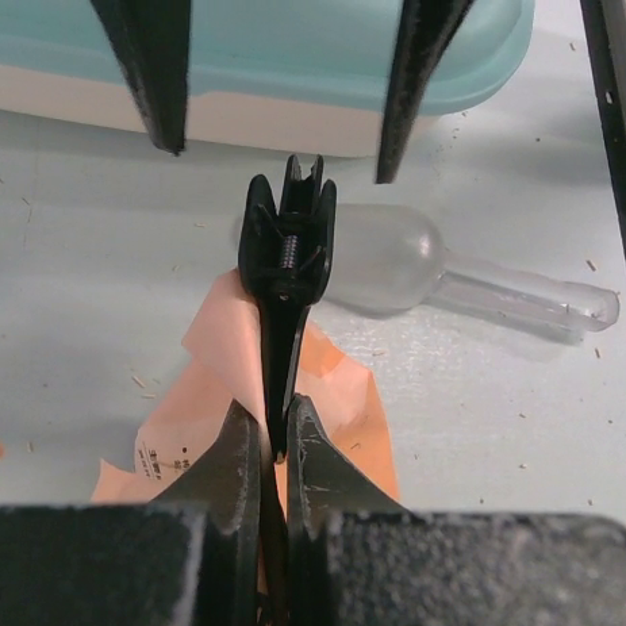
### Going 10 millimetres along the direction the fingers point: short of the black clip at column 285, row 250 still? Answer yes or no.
Yes.

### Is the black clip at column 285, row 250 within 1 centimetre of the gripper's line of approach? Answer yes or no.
No.

